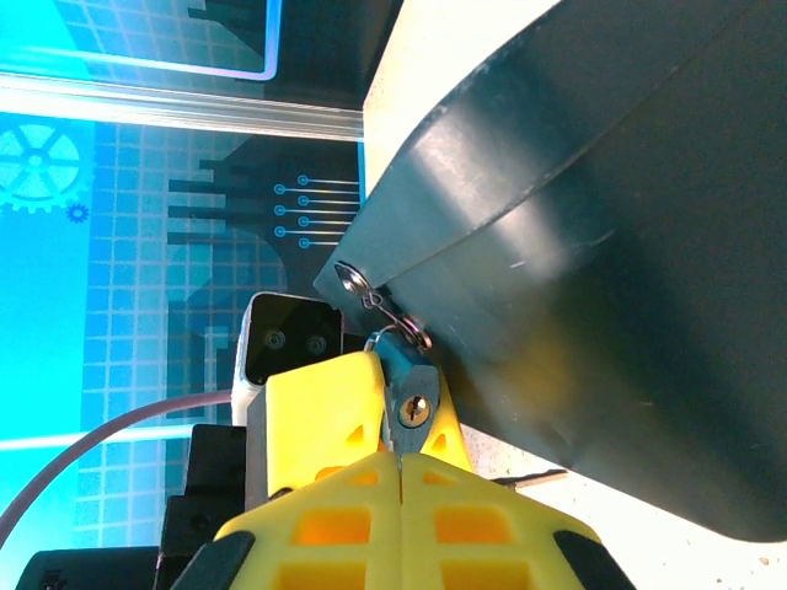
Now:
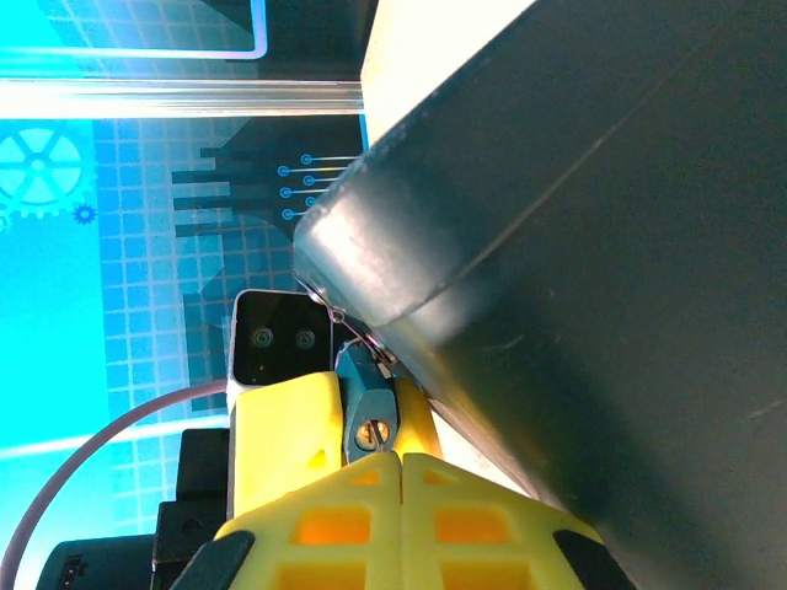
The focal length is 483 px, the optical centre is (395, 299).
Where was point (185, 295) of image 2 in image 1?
[170, 302]
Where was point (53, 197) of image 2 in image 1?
[48, 193]
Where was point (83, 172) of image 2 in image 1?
[80, 172]
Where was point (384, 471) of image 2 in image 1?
moved
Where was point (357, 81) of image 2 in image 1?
[359, 111]
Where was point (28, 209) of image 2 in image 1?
[21, 203]
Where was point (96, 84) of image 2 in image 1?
[104, 88]
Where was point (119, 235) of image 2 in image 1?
[111, 236]
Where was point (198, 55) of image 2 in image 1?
[208, 72]
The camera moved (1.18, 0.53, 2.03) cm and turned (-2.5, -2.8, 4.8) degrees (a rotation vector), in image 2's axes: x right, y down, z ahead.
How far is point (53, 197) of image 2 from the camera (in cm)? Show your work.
In image 1: (48, 193)
Lens distortion: small
With the camera's turn undone = (48, 193) rotated by (2.5, 2.8, -4.8) degrees = (71, 203)
Disparity in x = 71 - 53 = 18 px
Pixels from centre = 71 - 395 = -324 px
Depth = (focal length * move right - pixels from centre * move ahead) / disparity = (483 * 1.18 - (-324) * 2.03) / 18 = (569.94 - (-657.72)) / 18 = 1227.66 / 18 = 68.2 cm
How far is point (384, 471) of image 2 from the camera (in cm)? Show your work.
In image 1: it moved, so can't triangulate
Depth ~ 8.2 cm
